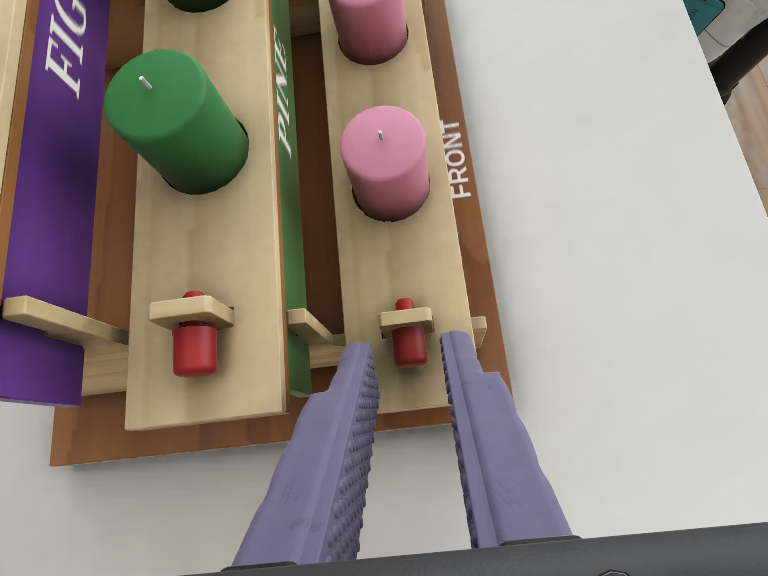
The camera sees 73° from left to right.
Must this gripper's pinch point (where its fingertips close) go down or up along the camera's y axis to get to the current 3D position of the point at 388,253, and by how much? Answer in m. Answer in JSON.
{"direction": "up", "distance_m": 0.047}

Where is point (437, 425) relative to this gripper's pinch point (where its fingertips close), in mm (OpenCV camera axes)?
(19, 44, 76)

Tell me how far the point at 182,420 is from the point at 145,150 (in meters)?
0.092

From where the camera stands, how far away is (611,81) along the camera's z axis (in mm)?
337

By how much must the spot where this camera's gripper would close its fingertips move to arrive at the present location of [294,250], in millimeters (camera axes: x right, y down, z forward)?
(-49, -47, 19)

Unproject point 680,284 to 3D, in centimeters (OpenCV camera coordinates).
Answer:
(16.9, -0.2, 29.4)

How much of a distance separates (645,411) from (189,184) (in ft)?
0.828

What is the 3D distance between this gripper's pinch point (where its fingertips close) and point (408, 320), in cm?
1.8

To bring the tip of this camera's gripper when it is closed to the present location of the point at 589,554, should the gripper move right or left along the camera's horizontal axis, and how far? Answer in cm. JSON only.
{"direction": "right", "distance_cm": 1.7}

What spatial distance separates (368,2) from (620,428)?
24.8cm

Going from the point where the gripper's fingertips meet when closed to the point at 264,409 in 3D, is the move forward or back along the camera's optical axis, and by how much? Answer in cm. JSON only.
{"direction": "back", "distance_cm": 3.3}

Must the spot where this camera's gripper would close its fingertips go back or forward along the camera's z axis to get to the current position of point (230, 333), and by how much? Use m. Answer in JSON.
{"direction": "back", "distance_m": 0.024}

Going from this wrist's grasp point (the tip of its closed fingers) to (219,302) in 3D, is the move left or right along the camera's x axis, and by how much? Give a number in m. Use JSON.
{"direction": "left", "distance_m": 0.065}

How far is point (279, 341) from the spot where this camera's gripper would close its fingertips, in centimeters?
5.5

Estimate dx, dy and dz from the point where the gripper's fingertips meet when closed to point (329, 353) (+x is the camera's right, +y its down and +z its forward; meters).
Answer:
(-0.037, 0.001, 0.045)

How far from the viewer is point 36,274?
16.8 centimetres

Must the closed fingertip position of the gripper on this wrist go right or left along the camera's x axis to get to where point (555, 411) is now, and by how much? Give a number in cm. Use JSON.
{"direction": "right", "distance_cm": 8.4}

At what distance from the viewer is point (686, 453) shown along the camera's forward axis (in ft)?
0.882

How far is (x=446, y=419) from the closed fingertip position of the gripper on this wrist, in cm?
7.9

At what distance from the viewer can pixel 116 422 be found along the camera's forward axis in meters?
0.291
